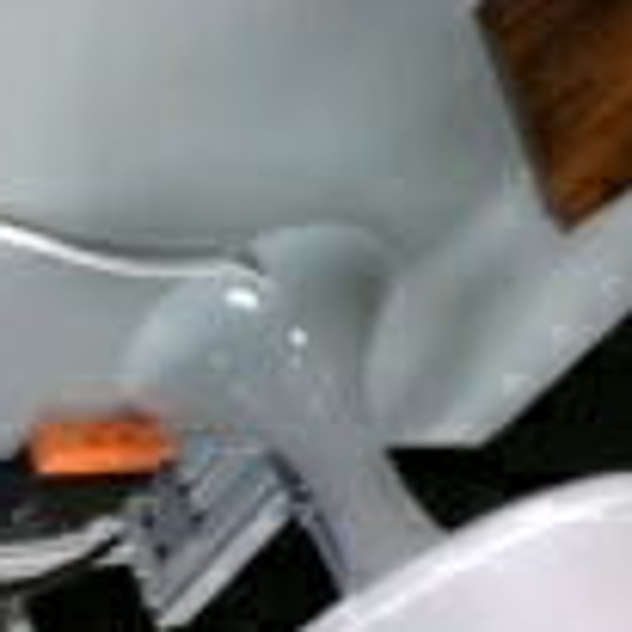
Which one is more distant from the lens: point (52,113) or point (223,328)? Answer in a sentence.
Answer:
Given point (52,113) and point (223,328), the farther one from the lens is point (223,328).
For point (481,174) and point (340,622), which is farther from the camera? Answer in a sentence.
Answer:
From the camera's viewpoint, the farther of point (481,174) and point (340,622) is point (481,174).
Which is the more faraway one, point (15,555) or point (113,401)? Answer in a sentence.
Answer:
Out of point (15,555) and point (113,401), the one further from the camera is point (15,555).
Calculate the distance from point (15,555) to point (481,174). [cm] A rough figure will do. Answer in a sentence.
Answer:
Point (481,174) lies at a distance from point (15,555) of about 51 cm.
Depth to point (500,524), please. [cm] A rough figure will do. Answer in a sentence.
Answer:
The depth of point (500,524) is 26 cm.
